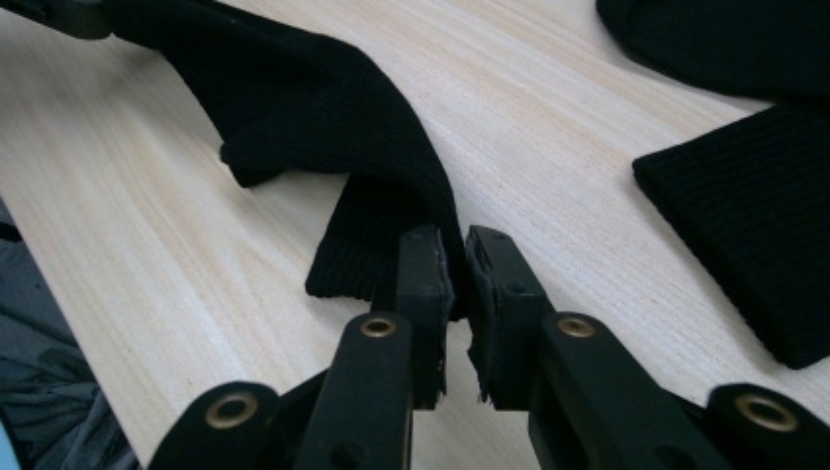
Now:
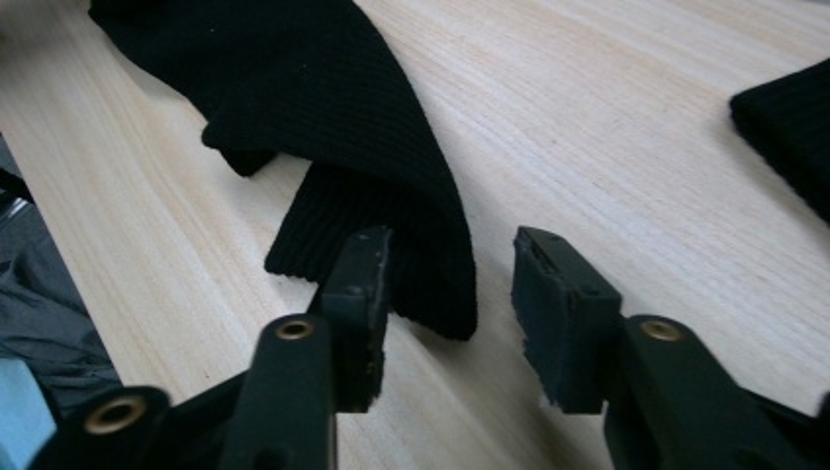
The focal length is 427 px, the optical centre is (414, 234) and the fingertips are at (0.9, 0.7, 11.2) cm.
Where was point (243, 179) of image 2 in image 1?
[232, 203]
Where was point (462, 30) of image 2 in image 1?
[428, 87]
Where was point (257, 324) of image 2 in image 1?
[240, 337]
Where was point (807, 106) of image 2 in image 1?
[685, 171]
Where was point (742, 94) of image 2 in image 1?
[642, 158]
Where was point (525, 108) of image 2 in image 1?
[478, 157]
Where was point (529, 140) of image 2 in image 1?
[480, 184]
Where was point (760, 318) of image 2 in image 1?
[652, 331]
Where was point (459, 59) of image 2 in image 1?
[424, 112]
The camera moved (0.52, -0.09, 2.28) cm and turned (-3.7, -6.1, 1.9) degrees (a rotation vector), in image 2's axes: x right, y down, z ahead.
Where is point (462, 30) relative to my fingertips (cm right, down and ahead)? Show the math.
Same point in image 1: (428, 87)
Lens distortion: small
Without the rotation = (428, 87) rotated by (3.7, 6.1, -1.9) degrees = (469, 53)
Shift in y = 53 − 30 = 23 px
Pixels from centre = 53 − 234 = -181 px
Depth = (focal length × move down − pixels from centre × move ahead) ÷ shift = (427 × (-0.09) − (-181) × 2.28) ÷ 23 = (-38.43 − (-412.68)) ÷ 23 = 374.25 ÷ 23 = 16.3 cm
Right of the camera = (x − centre x) × depth ÷ focal length = (462 − 414) × 16.3 ÷ 427 = 1.8 cm
Down from the camera = (y − centre y) × depth ÷ focal length = (30 − 234) × 16.3 ÷ 427 = -7.8 cm
Offset = (right, down, depth) − fingertips = (1.8, -7.8, 16.3) − (0.9, 0.7, 11.2) = (0.9, -8.5, 5.1) cm
Would the fingertips close on that exact spot? no
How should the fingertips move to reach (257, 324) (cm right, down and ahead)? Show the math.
Same point in image 1: (240, 337)
Lens distortion: small
Without the rotation = (240, 337) rotated by (3.7, 6.1, -1.9) degrees = (296, 310)
Shift in x = 296 − 257 = 39 px
Pixels from centre = 296 − 414 = -118 px
Depth = (focal length × move right − pixels from centre × move ahead) ÷ shift = (427 × 0.52 − (-118) × 2.28) ÷ 39 = (222.04 − (-269.04)) ÷ 39 = 491.08 ÷ 39 = 12.6 cm
Right of the camera = (x − centre x) × depth ÷ focal length = (257 − 414) × 12.6 ÷ 427 = -4.6 cm
Down from the camera = (y − centre y) × depth ÷ focal length = (324 − 234) × 12.6 ÷ 427 = 2.7 cm
Offset = (right, down, depth) − fingertips = (-4.6, 2.7, 12.6) − (0.9, 0.7, 11.2) = (-5.5, 2.0, 1.4) cm
Would the fingertips close on that exact spot? no
